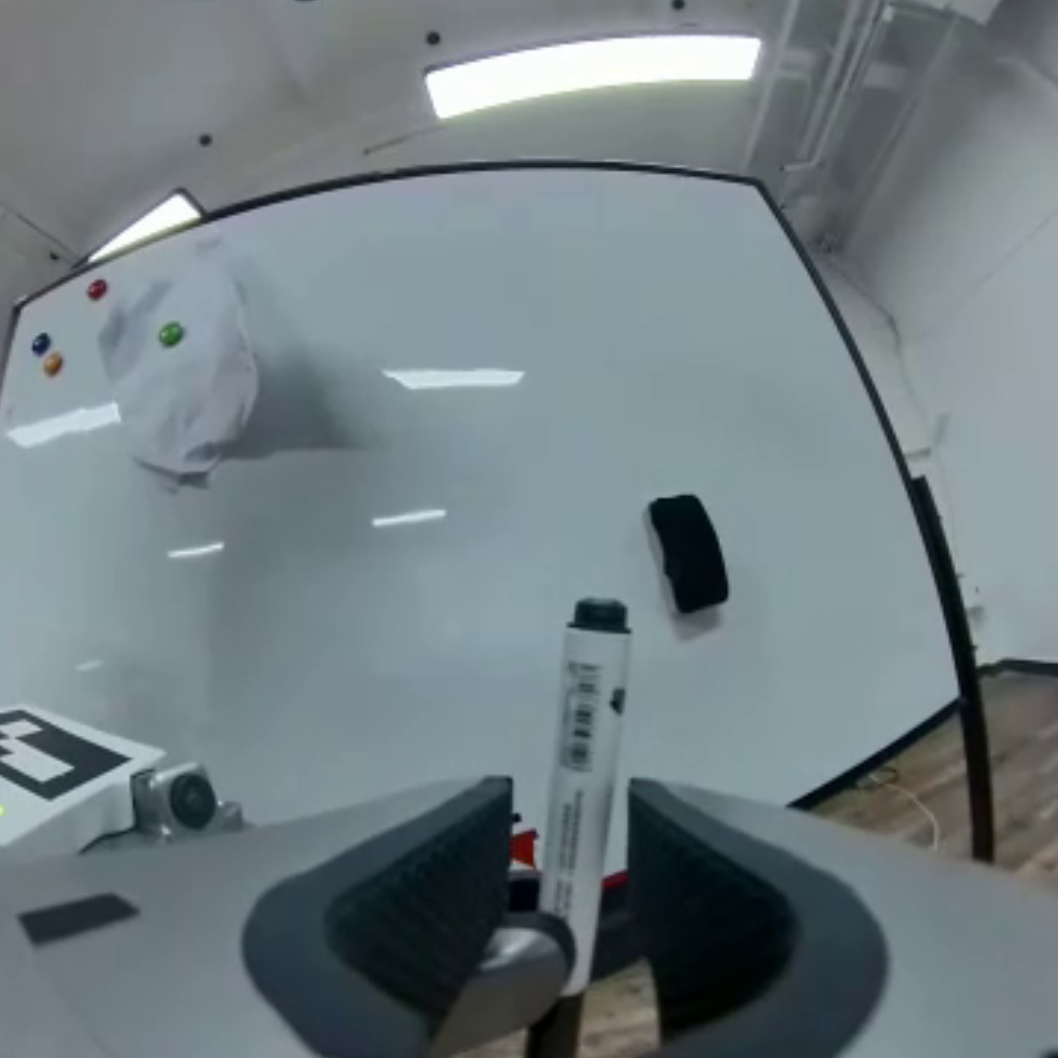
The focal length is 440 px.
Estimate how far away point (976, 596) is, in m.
2.08
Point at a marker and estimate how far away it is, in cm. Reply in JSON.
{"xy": [584, 785], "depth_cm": 10.2}
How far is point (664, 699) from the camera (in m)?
0.41
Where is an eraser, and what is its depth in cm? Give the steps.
Position in the image: (691, 549)
Endpoints: (671, 497), (706, 616)
Span in pixels = √((706 − 671)² + (616 − 497)²) = 124 px
Physical span ≈ 11.7 cm
Depth = focal length × physical span ÷ span in pixels = 440 × 11.7 ÷ 124 = 41.5 cm
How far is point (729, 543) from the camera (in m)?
0.46
